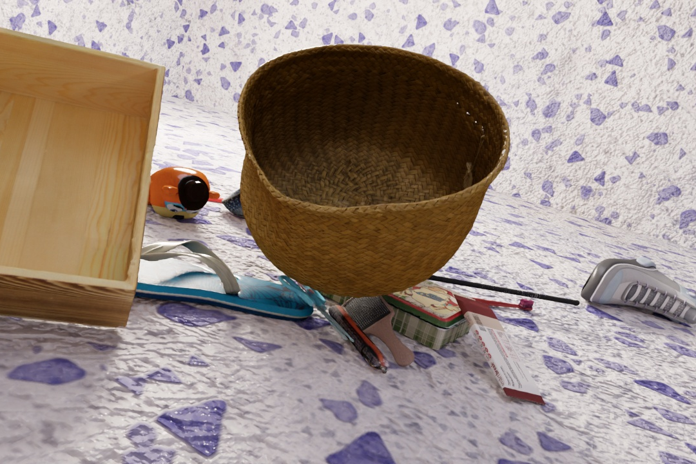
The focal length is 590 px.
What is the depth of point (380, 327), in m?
0.68
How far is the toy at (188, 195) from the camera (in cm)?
99.0
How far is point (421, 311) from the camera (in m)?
0.77
